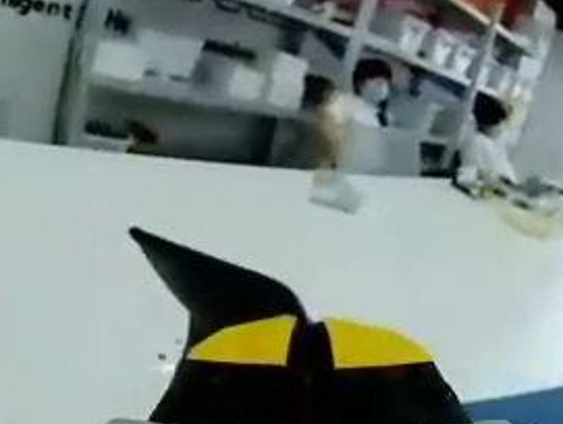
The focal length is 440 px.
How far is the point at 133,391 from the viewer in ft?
1.284

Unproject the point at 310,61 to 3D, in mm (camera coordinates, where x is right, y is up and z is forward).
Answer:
(205, 1079, 3041)

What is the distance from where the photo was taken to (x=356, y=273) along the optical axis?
30.37 inches

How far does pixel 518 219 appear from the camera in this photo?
133.3cm

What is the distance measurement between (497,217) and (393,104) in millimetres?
2346

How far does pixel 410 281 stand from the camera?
31.03 inches

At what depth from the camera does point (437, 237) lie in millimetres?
1051

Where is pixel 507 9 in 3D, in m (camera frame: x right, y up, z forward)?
(2.718, 2.325, 4.359)

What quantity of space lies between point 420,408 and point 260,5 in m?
2.192

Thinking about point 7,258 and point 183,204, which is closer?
point 7,258

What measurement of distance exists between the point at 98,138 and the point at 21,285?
6.120ft

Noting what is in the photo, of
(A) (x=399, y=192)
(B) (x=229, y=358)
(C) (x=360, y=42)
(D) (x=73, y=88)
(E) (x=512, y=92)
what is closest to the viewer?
(B) (x=229, y=358)

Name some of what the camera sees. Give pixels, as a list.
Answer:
- dark cloth (215,277)

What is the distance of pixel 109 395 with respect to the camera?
14.76 inches

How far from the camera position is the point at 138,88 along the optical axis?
1.900m

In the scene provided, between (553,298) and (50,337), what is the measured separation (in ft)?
3.139

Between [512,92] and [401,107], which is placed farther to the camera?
[512,92]

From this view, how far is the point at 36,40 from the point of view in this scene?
2030 millimetres
